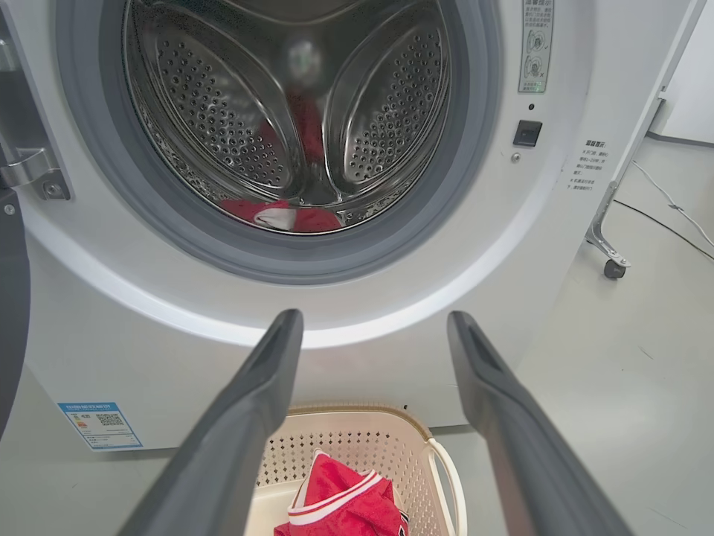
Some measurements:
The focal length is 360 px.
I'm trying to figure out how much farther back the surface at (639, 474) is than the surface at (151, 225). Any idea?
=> 19.0 centimeters
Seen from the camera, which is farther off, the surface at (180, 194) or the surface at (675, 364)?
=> the surface at (675, 364)
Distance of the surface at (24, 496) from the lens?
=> 45.0 centimeters
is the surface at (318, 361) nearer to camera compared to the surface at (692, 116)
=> yep
